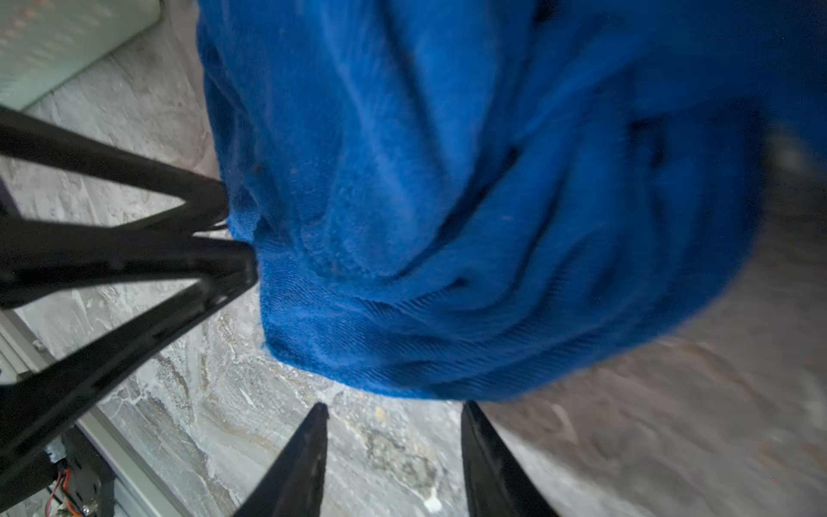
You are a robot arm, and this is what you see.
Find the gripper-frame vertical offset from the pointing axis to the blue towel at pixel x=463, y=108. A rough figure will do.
up: 86 millimeters

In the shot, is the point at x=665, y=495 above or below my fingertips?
below

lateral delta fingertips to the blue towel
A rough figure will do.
right: 14 millimeters

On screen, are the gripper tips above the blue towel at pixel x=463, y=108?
no

